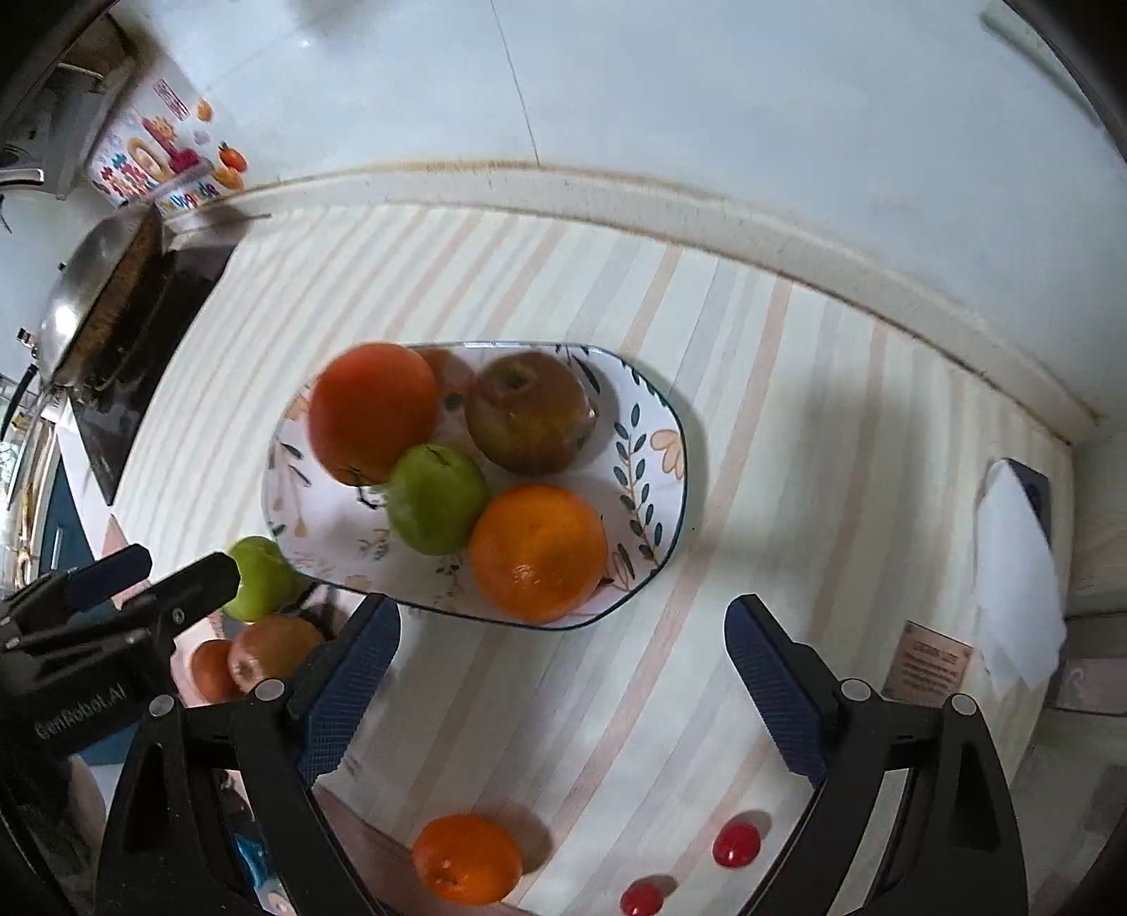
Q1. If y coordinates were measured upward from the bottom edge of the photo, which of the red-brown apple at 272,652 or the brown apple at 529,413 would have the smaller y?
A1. the red-brown apple

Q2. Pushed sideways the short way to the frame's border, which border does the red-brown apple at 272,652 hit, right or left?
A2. left

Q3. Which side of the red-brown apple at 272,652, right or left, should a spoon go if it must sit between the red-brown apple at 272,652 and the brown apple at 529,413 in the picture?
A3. right

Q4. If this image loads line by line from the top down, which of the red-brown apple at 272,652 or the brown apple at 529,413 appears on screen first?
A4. the brown apple

